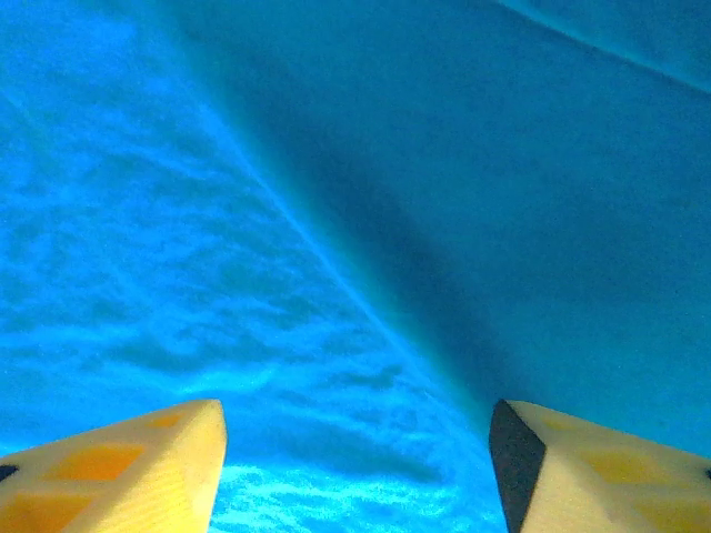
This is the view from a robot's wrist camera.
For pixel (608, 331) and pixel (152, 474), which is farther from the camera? Pixel (608, 331) is deeper.
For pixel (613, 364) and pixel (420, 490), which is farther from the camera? Pixel (420, 490) is deeper.
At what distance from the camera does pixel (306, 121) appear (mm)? Estimated at 108 millimetres.
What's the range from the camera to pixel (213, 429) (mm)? The depth is 89 millimetres.
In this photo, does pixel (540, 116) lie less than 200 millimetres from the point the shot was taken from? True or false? True
